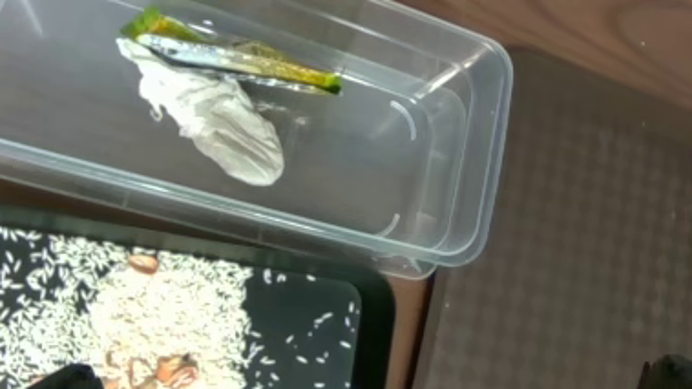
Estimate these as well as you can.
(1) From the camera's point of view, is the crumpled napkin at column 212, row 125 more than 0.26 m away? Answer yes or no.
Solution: Yes
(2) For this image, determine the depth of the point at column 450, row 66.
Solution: 0.367 m
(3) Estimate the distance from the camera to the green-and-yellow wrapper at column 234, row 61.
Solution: 0.354 m
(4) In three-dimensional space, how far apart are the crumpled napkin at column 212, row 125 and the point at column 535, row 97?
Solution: 0.248 m
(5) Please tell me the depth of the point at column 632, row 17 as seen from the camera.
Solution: 0.494 m
